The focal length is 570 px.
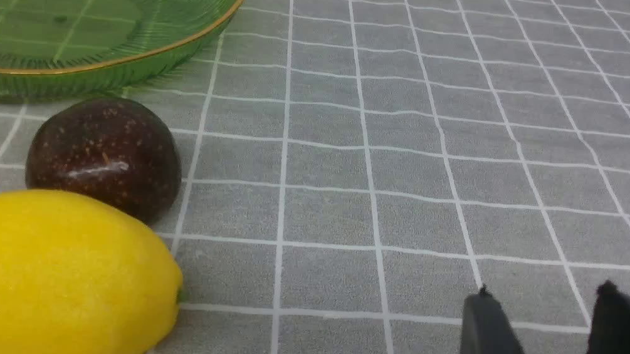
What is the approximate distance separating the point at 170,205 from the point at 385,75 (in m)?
0.196

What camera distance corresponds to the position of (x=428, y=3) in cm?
49.6

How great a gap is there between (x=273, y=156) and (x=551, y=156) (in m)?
0.174

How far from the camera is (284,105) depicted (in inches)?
14.17

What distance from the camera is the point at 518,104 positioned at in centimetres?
39.3

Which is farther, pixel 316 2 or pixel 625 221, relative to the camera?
pixel 316 2

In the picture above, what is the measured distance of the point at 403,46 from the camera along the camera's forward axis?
1.421 feet

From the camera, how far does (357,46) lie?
426 millimetres

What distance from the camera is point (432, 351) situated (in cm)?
24.1

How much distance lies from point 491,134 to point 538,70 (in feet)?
0.336

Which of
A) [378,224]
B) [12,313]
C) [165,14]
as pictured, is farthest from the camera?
[165,14]

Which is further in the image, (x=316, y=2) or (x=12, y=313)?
(x=316, y=2)

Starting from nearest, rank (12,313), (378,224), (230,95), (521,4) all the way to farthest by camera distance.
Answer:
1. (12,313)
2. (378,224)
3. (230,95)
4. (521,4)

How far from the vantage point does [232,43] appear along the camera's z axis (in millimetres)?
407

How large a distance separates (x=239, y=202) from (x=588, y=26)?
0.375m

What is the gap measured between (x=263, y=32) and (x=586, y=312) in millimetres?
285

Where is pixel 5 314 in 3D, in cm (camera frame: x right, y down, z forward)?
(-9.8, 4.3, 18.0)

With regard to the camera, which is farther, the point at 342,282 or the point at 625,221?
the point at 625,221

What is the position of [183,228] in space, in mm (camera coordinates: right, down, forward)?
(-64, 25, 275)

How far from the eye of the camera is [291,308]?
0.248 meters

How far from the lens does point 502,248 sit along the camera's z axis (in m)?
0.290

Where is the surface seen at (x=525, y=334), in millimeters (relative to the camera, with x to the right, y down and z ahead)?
(94, 71, 252)

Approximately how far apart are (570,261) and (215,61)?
0.252 meters
